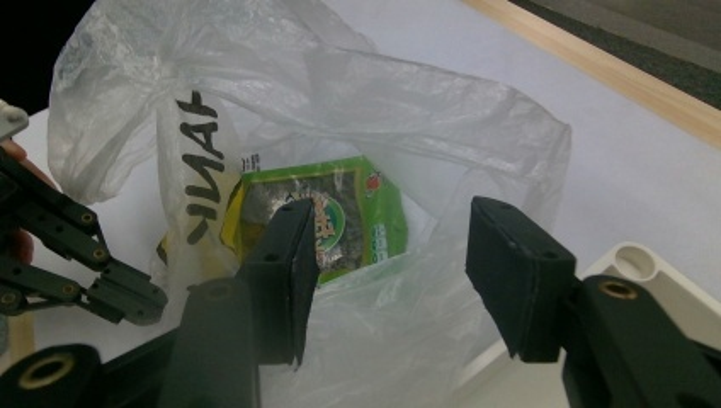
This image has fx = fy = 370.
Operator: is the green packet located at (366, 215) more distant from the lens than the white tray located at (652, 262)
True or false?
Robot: True
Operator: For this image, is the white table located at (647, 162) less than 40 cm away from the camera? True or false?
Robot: True
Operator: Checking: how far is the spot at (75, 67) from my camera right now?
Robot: 19.9 cm from the camera.
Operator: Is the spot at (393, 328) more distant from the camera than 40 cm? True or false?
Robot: False
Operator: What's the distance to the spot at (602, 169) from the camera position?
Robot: Around 28.0 cm.
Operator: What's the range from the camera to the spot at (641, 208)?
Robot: Roughly 26.0 cm.
